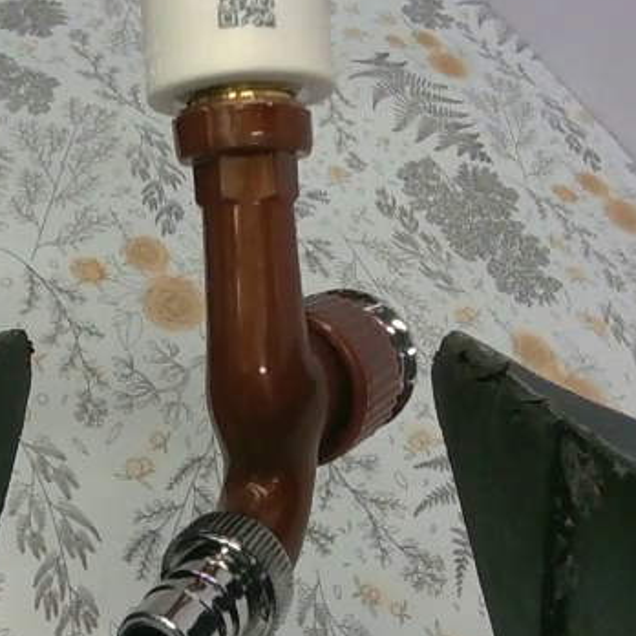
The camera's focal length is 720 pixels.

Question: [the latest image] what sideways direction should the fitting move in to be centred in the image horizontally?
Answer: Right

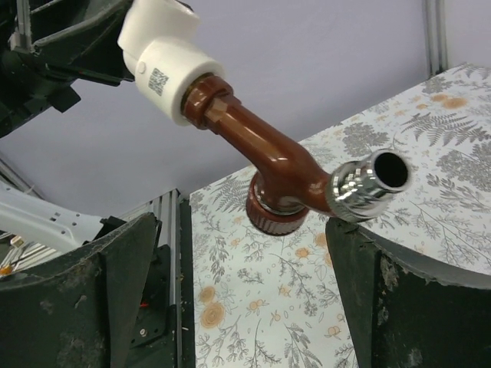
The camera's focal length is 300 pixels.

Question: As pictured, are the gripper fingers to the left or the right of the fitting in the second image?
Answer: Left

